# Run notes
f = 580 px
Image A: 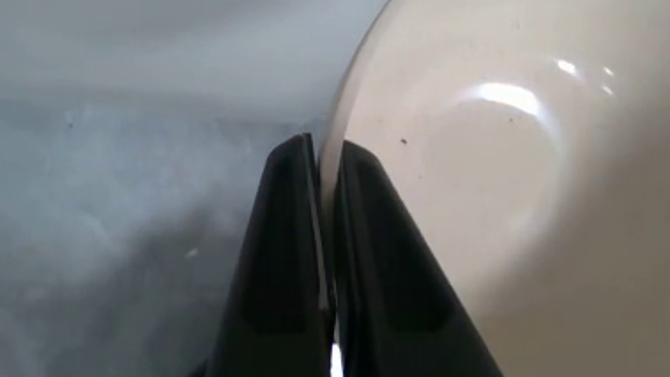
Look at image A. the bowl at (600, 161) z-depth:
18.6cm
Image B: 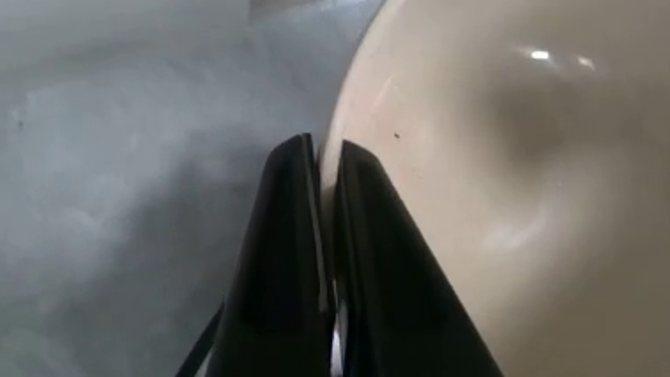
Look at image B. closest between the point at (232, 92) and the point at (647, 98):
the point at (647, 98)
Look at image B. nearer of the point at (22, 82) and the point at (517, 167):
the point at (517, 167)
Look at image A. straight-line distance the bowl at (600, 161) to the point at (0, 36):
40.9cm
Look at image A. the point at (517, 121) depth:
18.2cm
